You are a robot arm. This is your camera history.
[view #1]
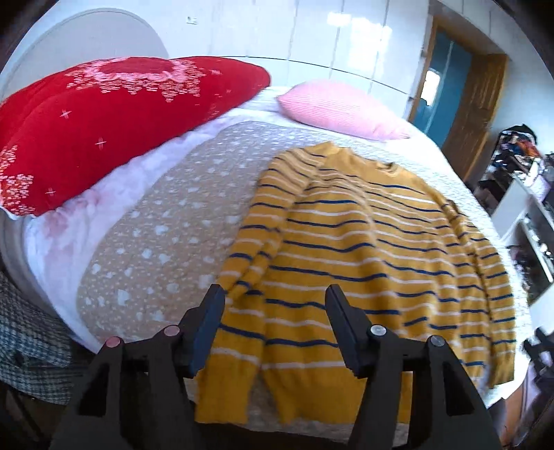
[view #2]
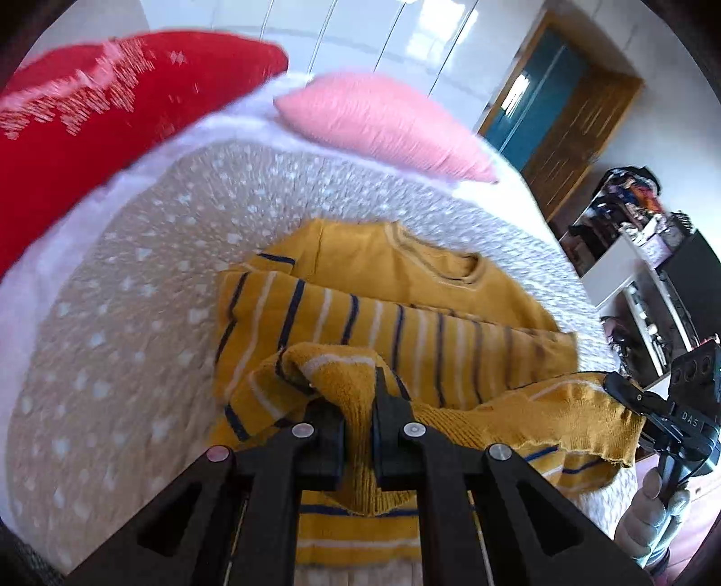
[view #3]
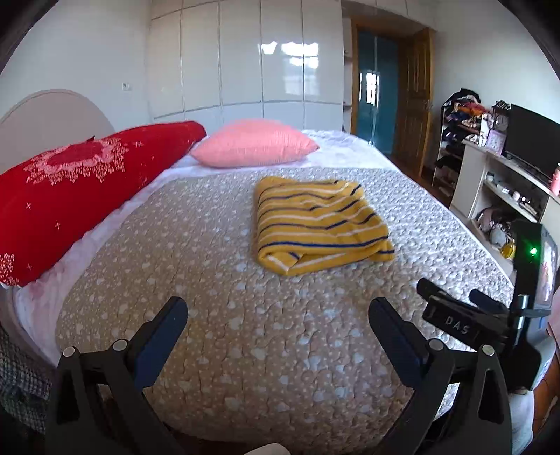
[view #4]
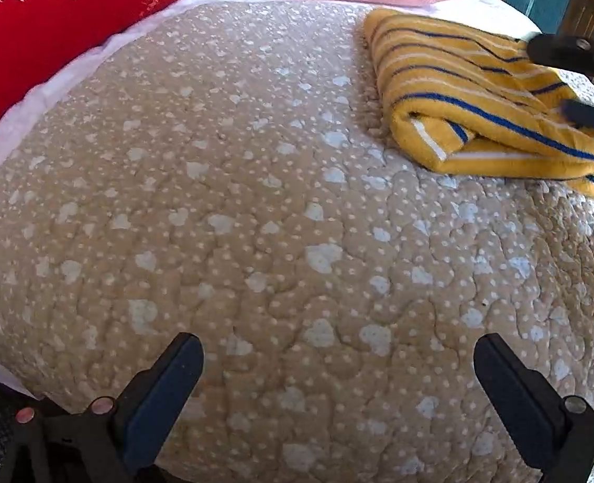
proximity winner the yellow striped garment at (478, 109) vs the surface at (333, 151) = the yellow striped garment at (478, 109)
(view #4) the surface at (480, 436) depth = 11.4 centimeters
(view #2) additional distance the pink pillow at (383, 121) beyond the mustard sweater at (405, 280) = 7.4 centimeters
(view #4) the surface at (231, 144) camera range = 22.0 centimeters
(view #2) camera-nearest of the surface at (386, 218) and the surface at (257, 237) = the surface at (257, 237)
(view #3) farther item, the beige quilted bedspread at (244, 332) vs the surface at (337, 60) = the surface at (337, 60)
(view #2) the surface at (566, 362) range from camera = 23.2 centimeters
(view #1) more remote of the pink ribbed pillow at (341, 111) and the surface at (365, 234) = the pink ribbed pillow at (341, 111)
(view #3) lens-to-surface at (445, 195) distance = 174.6 centimeters
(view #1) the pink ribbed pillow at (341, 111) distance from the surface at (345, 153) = 17.4 centimeters
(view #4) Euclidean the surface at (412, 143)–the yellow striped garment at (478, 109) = 5.0 centimeters
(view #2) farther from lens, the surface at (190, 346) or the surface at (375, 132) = the surface at (375, 132)
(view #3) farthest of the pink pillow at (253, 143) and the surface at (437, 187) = the surface at (437, 187)
